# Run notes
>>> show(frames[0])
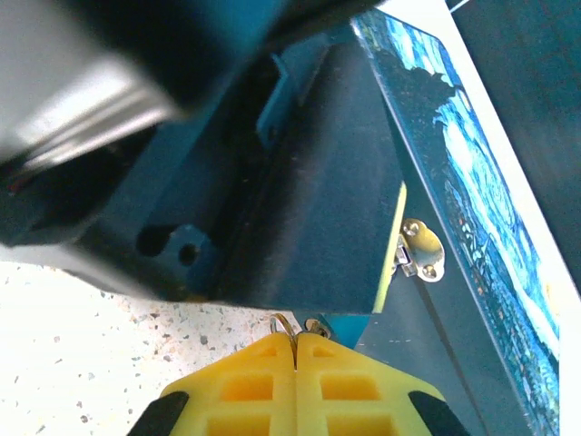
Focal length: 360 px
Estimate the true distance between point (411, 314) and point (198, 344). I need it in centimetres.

8.4 centimeters

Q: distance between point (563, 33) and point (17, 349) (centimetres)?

59.8 centimeters

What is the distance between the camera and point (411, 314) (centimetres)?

12.8 centimeters

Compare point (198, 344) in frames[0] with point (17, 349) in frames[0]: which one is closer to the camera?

Point (17, 349) in frames[0]

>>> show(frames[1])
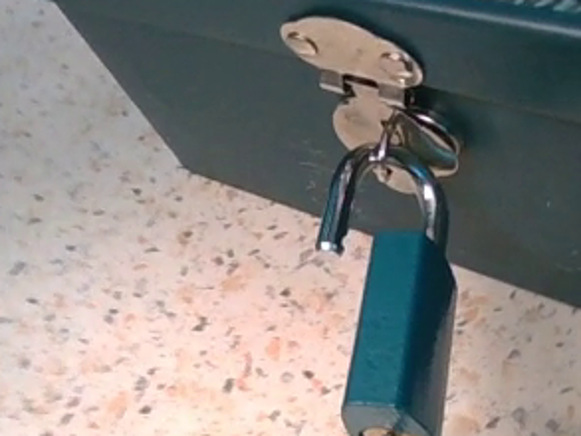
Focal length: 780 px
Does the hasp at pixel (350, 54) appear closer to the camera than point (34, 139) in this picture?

Yes

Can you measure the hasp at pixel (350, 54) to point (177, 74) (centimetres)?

5.3 centimeters

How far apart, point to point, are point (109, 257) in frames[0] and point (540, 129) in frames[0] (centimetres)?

58.6 centimeters

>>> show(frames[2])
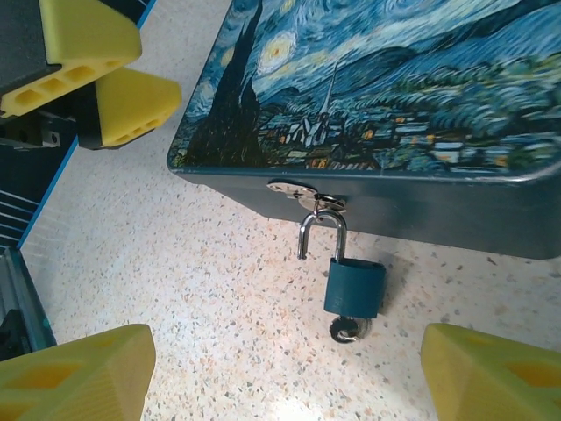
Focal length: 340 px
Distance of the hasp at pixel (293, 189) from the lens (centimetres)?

13.1 centimeters

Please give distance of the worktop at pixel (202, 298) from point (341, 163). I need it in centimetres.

16.8 centimeters

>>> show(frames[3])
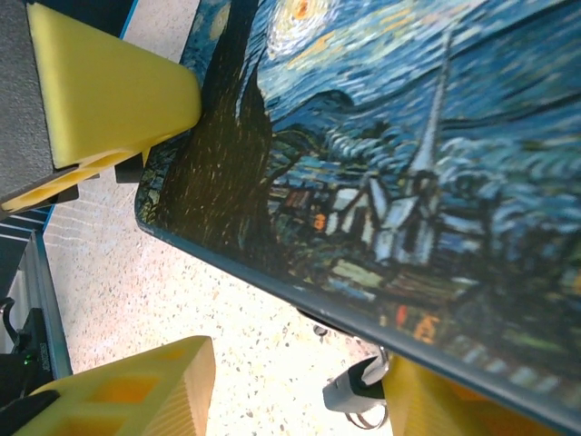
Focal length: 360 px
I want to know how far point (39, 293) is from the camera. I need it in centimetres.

46.2 centimeters

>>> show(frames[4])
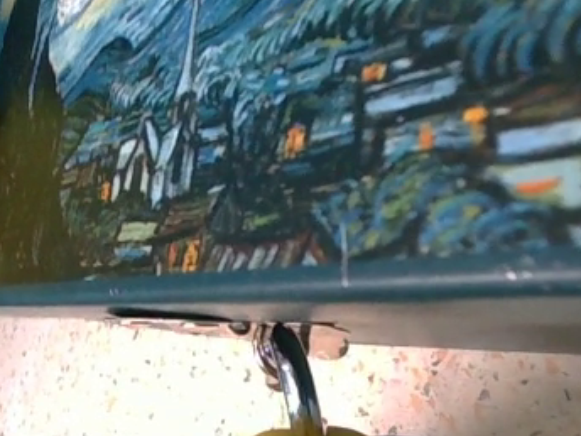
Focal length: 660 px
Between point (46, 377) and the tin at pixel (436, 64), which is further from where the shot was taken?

Point (46, 377)

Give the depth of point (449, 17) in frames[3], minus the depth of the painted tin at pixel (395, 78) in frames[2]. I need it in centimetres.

-5.4 centimeters

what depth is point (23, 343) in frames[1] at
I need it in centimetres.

18.8 centimeters

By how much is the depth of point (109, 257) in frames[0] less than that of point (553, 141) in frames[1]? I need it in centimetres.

6.8 centimeters

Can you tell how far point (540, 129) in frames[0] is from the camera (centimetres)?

48.2 centimeters

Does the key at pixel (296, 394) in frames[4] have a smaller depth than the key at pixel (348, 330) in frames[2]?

Yes

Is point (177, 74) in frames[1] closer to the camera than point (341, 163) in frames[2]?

No

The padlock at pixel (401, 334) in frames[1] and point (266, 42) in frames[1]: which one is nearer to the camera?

The padlock at pixel (401, 334) in frames[1]

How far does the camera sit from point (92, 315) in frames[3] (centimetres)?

32.2 centimeters

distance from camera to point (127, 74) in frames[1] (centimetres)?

16.5 centimeters

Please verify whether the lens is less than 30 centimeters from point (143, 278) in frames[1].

Yes

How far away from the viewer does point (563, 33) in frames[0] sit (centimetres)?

43.6 centimeters

